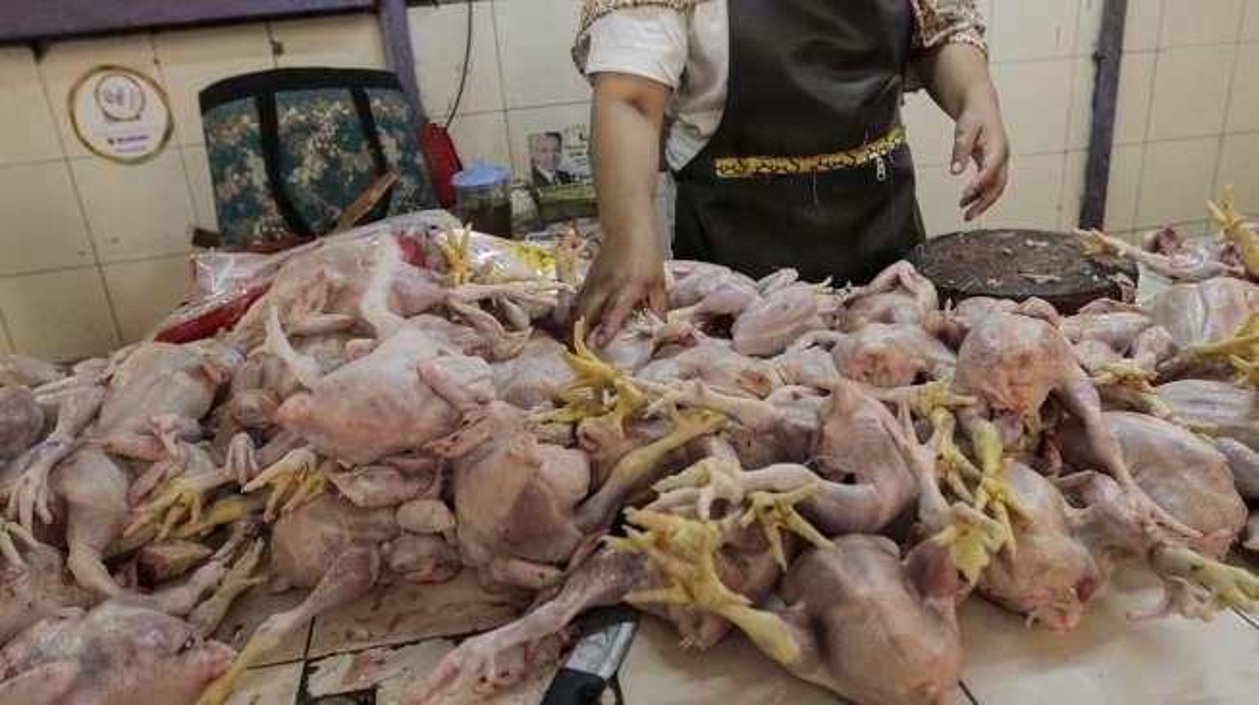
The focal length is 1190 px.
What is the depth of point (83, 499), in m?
1.304
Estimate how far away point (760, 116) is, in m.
1.907
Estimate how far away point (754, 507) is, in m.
1.126
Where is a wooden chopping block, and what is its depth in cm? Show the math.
Location: (1020, 268)
Opposite edges: (909, 257), (1136, 278)
Span in pixels = sqrt((1136 - 909)^2 + (278 - 257)^2) = 228 px
Real span ≈ 32.0 cm
Distance = focal length * real span / span in pixels = 1190 * 32.0 / 228 = 167.0 cm
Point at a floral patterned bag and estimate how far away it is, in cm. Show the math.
Location: (309, 151)
Opposite edges: (211, 160), (417, 141)
Span in pixels = sqrt((417 - 211)^2 + (160 - 141)^2) = 207 px
Real span ≈ 40.5 cm
Distance = focal length * real span / span in pixels = 1190 * 40.5 / 207 = 232.8 cm
